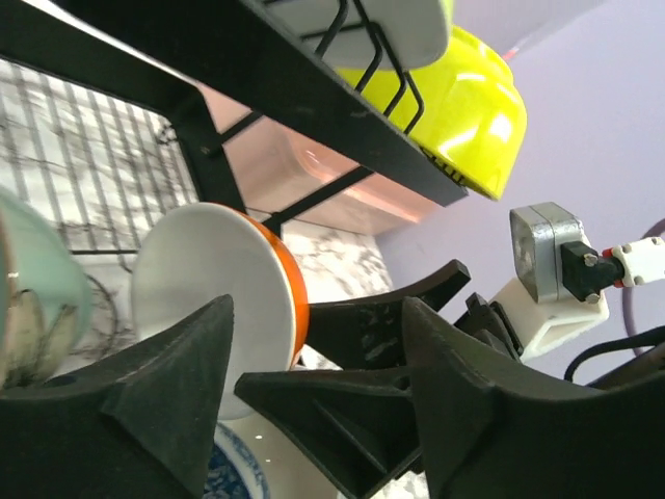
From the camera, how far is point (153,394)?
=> 81 mm.
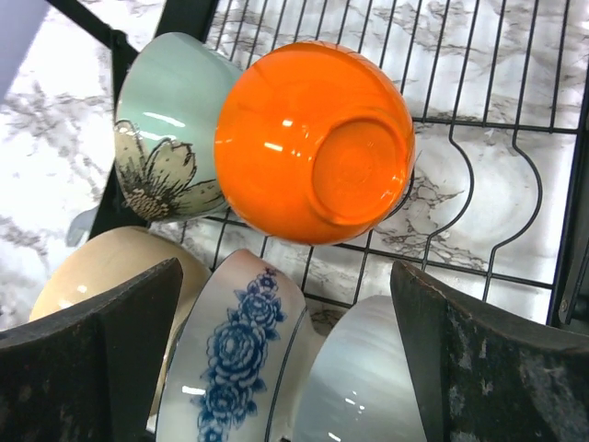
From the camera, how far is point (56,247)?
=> 355 mm.
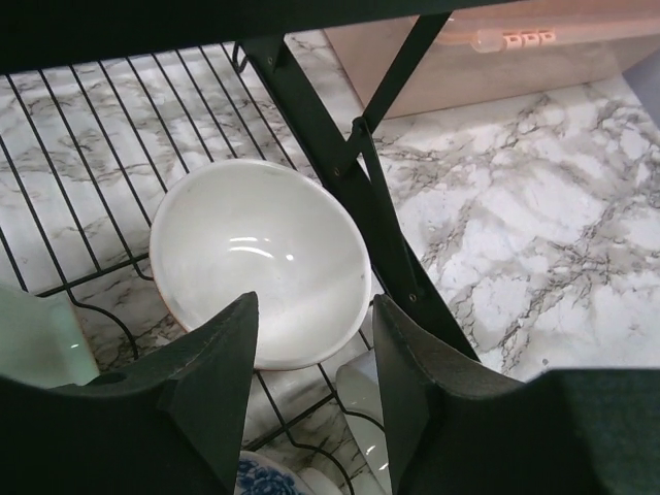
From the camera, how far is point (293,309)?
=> 247 mm.
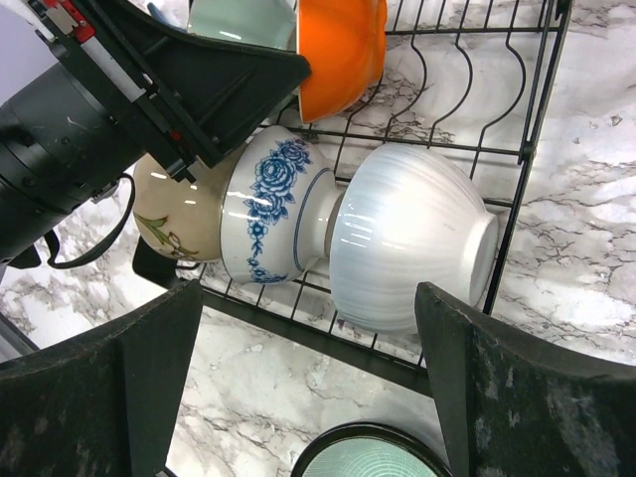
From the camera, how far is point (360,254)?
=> 196 mm.
